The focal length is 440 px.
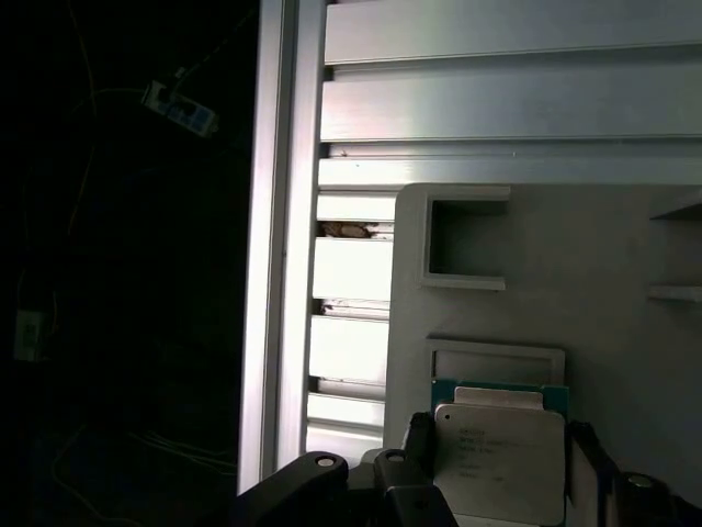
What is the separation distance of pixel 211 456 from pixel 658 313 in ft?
3.769

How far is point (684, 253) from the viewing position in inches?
6.98

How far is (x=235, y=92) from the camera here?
110.3cm

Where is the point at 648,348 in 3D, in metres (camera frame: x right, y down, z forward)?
(0.126, 0.032, 0.180)

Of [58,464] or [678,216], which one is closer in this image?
[678,216]

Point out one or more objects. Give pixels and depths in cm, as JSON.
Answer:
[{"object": "pale grey tray", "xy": [569, 265], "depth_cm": 18.8}, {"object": "ribbed aluminium table", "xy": [494, 109], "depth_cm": 20.1}, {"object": "cpu", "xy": [498, 461], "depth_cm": 15.5}]

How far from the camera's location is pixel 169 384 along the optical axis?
1.139 m

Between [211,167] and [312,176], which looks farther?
[211,167]

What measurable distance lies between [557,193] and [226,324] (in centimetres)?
100.8

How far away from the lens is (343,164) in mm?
219

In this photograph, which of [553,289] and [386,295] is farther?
[386,295]

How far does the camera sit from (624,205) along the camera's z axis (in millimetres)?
183

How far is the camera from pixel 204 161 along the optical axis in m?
1.118

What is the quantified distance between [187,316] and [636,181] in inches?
43.17

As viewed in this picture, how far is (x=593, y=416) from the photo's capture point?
18.5 cm

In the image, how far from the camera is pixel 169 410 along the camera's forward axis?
1.140 metres

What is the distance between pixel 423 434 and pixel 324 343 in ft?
0.259

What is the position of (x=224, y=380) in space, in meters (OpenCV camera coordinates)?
(-0.316, 0.275, 1.102)
